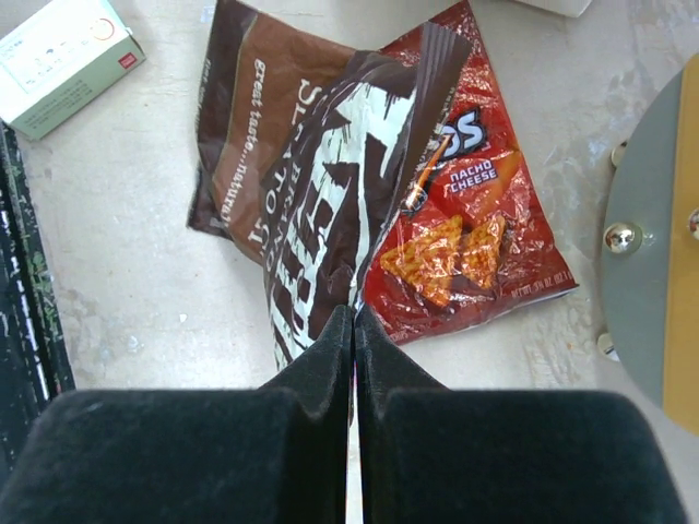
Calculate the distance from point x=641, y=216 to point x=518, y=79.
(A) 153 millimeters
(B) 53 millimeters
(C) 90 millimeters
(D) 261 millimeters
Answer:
A
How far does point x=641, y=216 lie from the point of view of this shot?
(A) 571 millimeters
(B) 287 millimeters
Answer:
B
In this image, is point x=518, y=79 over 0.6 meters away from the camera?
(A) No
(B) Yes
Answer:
A
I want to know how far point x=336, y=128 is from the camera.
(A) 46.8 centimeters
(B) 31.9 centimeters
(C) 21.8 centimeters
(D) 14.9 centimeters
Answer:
D
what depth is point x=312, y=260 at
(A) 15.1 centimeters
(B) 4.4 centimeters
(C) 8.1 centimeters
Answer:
A
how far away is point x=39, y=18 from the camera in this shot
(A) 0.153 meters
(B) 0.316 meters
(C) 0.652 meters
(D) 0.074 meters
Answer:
B
